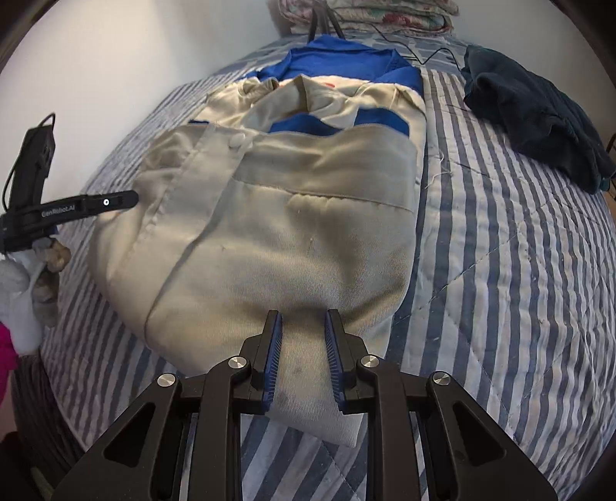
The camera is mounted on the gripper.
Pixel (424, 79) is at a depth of 291 mm.
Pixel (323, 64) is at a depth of 322 mm.
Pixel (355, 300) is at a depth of 114 mm.
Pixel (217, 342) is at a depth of 117 mm.
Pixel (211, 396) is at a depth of 59 mm.
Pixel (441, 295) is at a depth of 133 mm.
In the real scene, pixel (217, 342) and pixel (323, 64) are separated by 449 mm, point to point.
